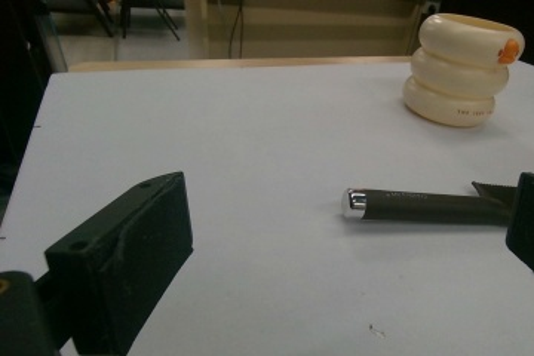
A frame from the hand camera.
Looking at the cup at <463, 55>, how wide is it (metres)? Tell me briefly.
Answer:
Looks like 0.096 m.
Depth reading at the cup at <463, 55> (metres)? Answer in a sentence.
Answer:
Its depth is about 0.303 m.
